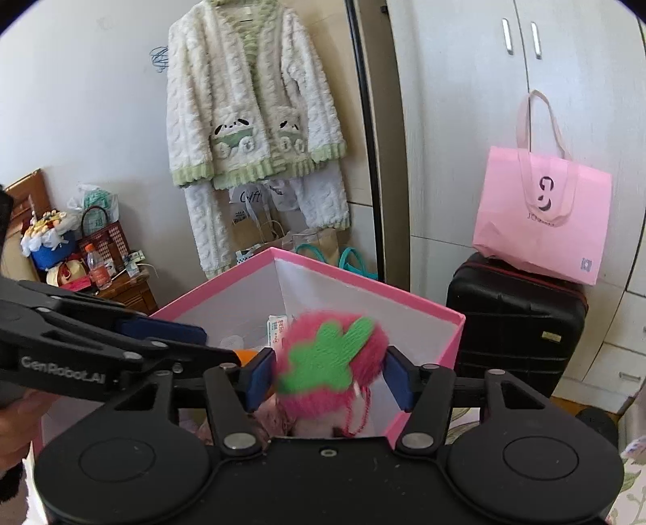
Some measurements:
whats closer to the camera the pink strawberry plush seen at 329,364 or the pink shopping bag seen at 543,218 The pink strawberry plush is nearer.
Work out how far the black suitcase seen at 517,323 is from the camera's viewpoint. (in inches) 22.2 inches from the camera.
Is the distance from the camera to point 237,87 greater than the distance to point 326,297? Yes
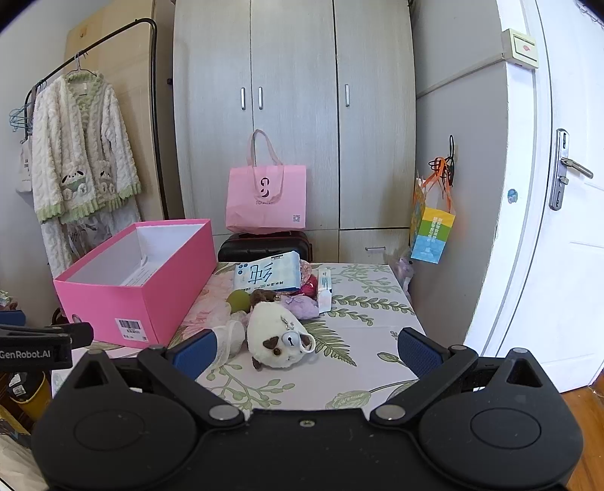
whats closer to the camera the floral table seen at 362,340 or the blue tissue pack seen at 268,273 The floral table is nearer.
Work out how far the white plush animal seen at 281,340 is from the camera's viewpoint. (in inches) 12.5 inches from the camera.
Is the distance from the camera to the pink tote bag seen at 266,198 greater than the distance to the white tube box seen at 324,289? Yes
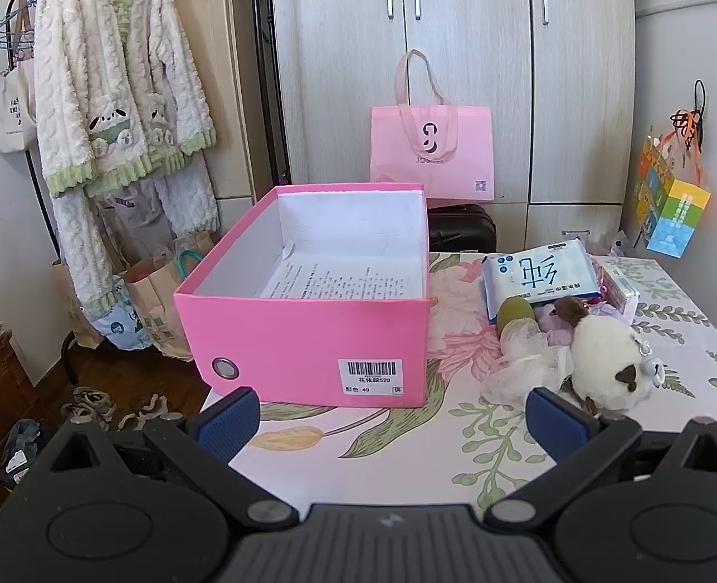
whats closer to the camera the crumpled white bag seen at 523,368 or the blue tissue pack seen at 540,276 The crumpled white bag is nearer.
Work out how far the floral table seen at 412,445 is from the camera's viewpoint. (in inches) 12.1 inches from the camera.
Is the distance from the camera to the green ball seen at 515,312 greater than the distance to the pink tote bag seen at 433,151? No
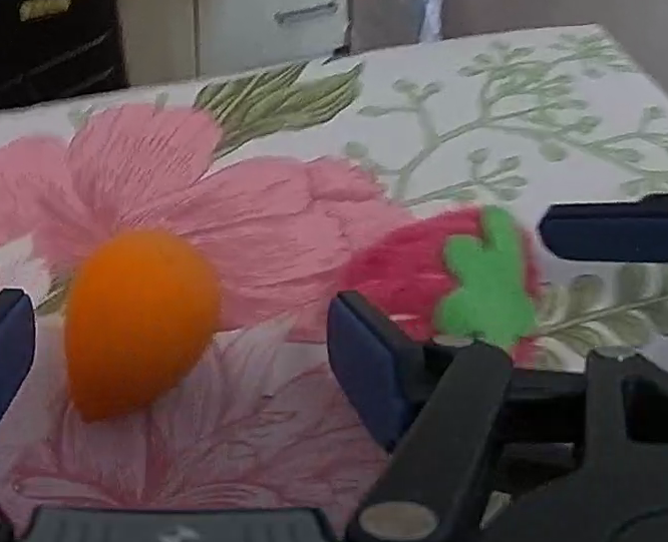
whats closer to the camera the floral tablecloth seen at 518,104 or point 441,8 The floral tablecloth seen at 518,104 is nearer.
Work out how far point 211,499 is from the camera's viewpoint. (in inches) 7.4 inches from the camera.
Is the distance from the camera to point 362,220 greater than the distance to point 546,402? Yes
